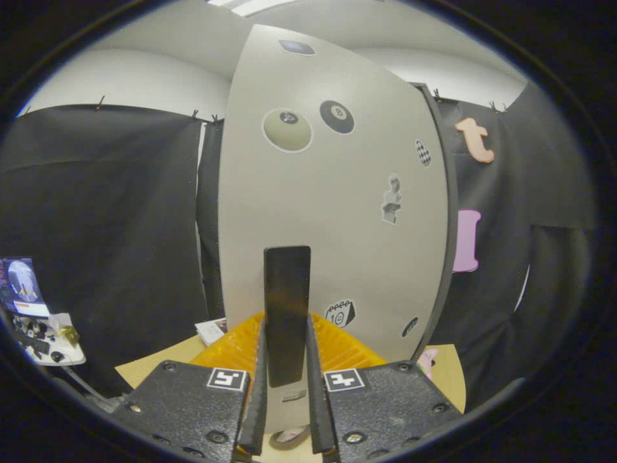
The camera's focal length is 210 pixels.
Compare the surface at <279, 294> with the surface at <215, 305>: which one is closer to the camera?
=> the surface at <279, 294>
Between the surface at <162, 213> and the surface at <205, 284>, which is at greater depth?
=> the surface at <205, 284>
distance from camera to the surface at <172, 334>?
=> about 0.855 metres
